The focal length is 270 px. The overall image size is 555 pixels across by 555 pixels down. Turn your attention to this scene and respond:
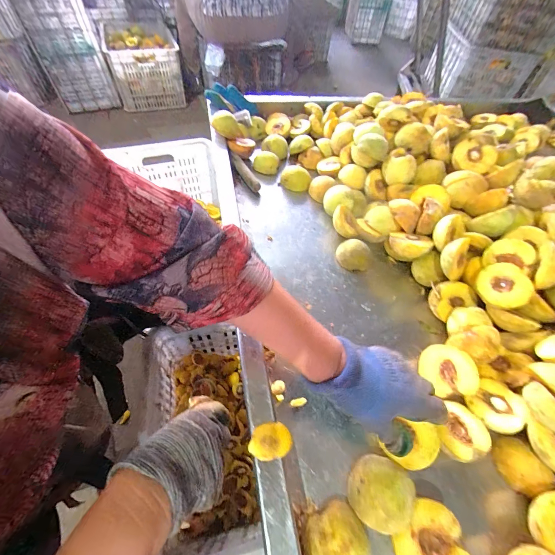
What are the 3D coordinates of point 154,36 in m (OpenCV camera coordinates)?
(-0.739, -1.448, 1.619)

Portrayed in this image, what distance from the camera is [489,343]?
0.331 metres

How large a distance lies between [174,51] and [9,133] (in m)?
1.684

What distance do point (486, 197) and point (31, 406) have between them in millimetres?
607

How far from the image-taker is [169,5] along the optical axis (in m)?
1.534

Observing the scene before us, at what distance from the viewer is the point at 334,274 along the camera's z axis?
44.2 cm

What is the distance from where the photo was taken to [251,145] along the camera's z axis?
592mm

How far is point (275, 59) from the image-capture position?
154.6cm

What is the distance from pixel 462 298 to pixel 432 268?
0.059m

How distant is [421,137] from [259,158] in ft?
1.034

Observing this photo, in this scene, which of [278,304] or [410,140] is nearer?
[278,304]

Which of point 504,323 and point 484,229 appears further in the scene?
point 484,229

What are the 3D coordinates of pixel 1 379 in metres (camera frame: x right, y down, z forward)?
(-0.189, 0.070, 0.185)

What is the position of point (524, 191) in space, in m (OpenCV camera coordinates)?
(0.378, -0.131, 0.413)

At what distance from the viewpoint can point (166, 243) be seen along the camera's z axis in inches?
8.42

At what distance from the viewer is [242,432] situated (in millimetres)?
550

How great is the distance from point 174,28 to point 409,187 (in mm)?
1902

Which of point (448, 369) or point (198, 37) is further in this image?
point (198, 37)

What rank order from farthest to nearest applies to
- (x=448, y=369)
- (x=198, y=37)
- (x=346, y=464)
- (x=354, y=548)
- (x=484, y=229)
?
(x=198, y=37), (x=484, y=229), (x=448, y=369), (x=346, y=464), (x=354, y=548)

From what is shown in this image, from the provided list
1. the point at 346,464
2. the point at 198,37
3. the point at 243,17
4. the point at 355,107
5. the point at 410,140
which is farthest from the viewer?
the point at 198,37

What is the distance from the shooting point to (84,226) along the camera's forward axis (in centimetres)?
18.0

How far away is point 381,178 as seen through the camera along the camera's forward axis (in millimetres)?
505

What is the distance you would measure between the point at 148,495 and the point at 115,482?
0.096 ft
